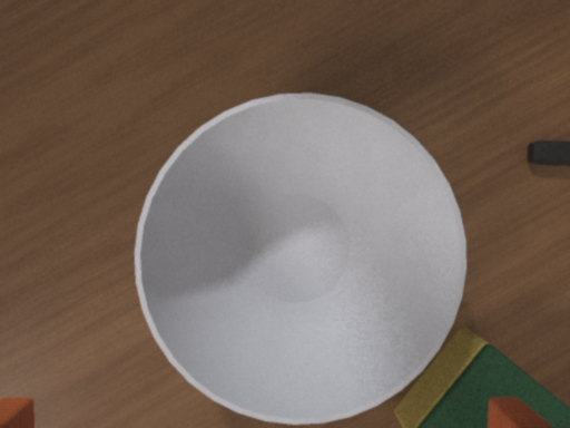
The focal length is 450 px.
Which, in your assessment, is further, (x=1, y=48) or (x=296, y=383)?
(x=1, y=48)

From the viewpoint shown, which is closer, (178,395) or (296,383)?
(296,383)

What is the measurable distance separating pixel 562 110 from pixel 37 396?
395 millimetres

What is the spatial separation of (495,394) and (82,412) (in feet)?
0.853

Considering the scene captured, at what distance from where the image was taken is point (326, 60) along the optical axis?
0.955 feet

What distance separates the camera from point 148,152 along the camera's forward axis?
11.43 inches

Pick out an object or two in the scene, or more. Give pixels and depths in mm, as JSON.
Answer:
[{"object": "plug", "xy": [549, 153], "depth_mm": 287}, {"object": "bowl", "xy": [300, 259], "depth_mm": 291}]

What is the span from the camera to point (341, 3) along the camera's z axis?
0.290 m

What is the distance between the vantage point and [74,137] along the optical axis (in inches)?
11.37

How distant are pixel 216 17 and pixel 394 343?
0.231 metres

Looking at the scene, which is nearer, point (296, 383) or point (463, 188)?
point (296, 383)

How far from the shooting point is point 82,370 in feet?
0.964

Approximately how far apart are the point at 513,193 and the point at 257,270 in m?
0.177

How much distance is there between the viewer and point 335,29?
29.1cm

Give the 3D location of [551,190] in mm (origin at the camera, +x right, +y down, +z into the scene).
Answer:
(178, -16, 298)

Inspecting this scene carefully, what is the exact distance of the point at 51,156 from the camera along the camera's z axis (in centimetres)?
28.9

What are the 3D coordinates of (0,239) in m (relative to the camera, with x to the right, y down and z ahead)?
(-0.185, 0.016, 0.290)

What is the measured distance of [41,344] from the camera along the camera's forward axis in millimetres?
293
